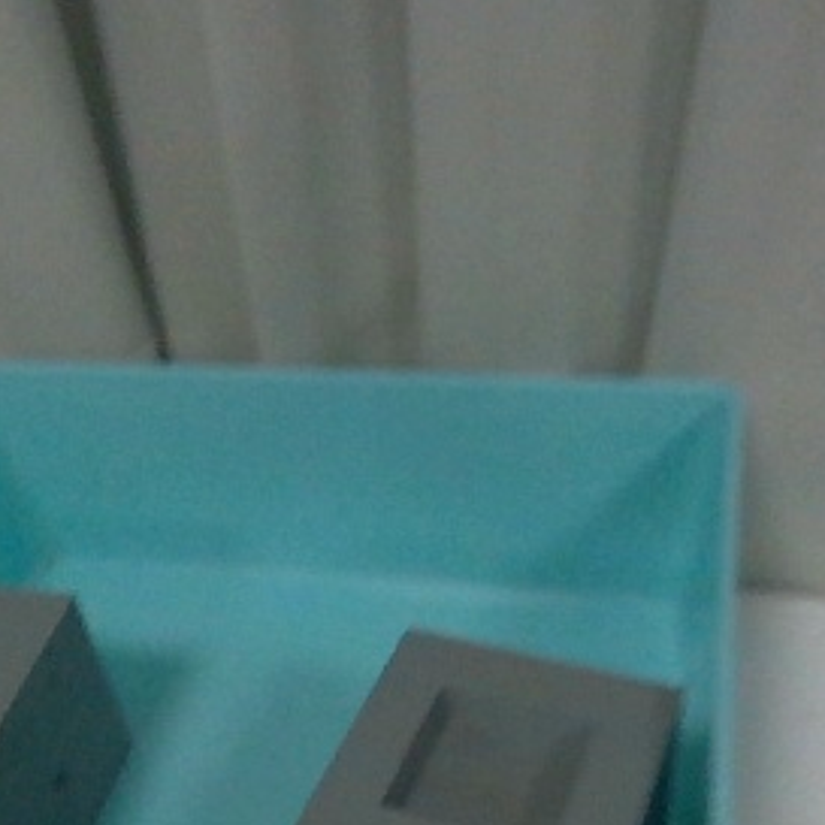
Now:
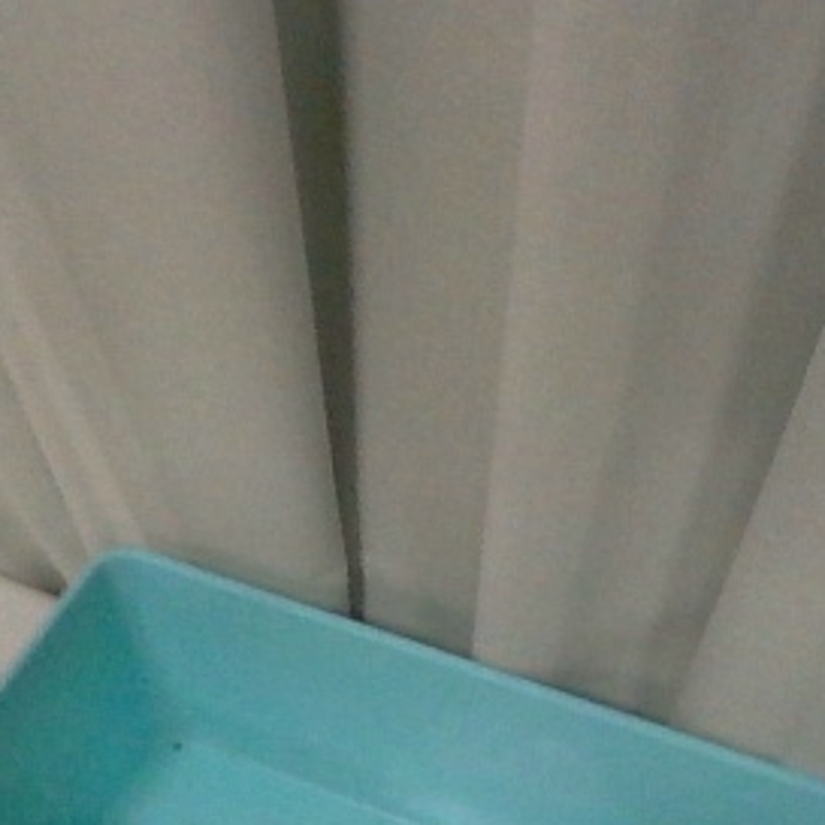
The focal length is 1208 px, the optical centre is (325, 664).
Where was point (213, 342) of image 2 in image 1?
[14, 122]
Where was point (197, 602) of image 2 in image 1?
[43, 392]
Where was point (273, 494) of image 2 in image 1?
[85, 267]
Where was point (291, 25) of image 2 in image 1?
out of view
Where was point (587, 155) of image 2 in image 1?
out of view
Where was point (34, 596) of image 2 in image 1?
out of view
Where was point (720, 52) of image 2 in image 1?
out of view
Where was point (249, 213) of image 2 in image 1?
out of view
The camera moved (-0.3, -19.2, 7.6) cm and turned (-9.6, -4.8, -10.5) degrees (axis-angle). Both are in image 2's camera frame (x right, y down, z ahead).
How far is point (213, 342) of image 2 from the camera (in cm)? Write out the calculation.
Match in image 1: (14, 122)
Lens distortion: small
Without the rotation = (14, 122) rotated by (9.6, 4.8, 10.5) degrees = (225, -176)
Disparity in y = -176 - 342 = -518 px
Pixels from centre = -176 - 664 = -840 px
Depth = (focal length × move down - pixels from centre × move ahead) / disparity = (1208 × (-19.2) - (-840) × 7.6) / (-518) = (-23193.6 - (-6384)) / (-518) = -16809.6 / (-518) = 32.5 cm
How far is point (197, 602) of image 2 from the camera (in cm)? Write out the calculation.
Match in image 1: (43, 392)
Lens distortion: small
Without the rotation = (43, 392) rotated by (9.6, 4.8, 10.5) degrees = (210, 135)
Disparity in y = 135 - 602 = -467 px
Pixels from centre = 135 - 664 = -529 px
Depth = (focal length × move down - pixels from centre × move ahead) / disparity = (1208 × (-19.2) - (-529) × 7.6) / (-467) = (-23193.6 - (-4020.4)) / (-467) = -19173.2 / (-467) = 41.1 cm
